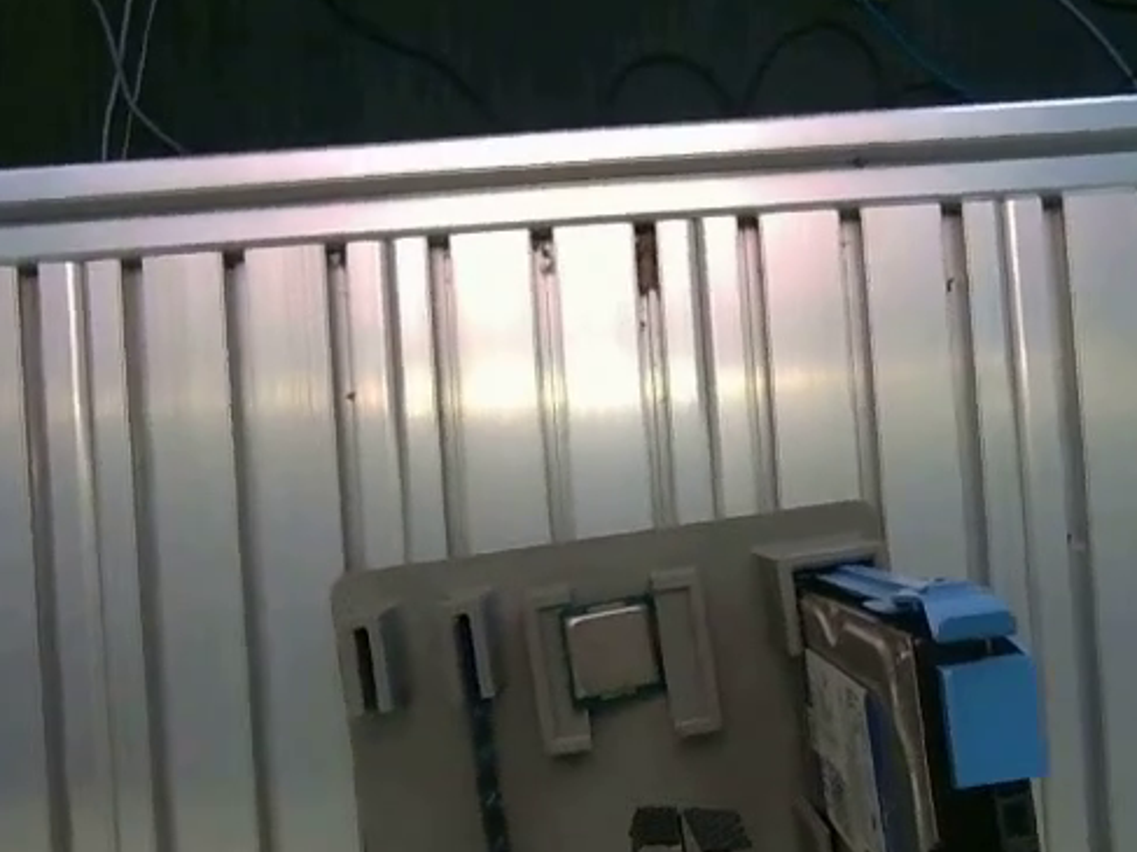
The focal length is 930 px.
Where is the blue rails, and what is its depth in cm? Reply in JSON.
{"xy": [977, 689], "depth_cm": 19.5}
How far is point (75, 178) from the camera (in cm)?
35.5
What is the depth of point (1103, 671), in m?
0.355
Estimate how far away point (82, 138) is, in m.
1.212
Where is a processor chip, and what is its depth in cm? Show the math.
Pixel: (608, 647)
Edges: (604, 606), (618, 696)
Size in pixels = sqrt((618 - 604)**2 + (696 - 606)**2) = 91 px
Actual size ~ 3.3 cm
Distance = focal length * actual size / size in pixels = 930 * 3.3 / 91 = 33.7 cm
